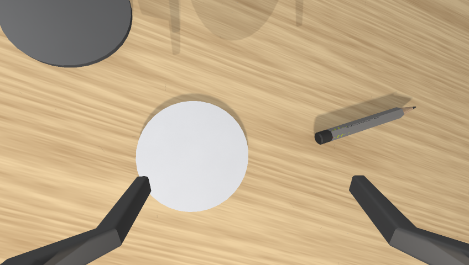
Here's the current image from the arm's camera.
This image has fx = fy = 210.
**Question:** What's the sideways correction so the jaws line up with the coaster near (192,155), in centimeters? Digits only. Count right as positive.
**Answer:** -4.0

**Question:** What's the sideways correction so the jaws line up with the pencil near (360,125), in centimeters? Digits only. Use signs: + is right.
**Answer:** 10.3

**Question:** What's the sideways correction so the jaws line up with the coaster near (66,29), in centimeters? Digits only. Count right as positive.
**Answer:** -13.2

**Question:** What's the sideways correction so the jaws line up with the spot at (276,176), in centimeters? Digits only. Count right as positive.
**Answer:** 2.8

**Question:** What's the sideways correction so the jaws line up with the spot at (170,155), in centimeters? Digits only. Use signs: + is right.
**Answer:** -5.6

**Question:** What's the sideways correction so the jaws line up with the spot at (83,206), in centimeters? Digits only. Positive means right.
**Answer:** -11.4

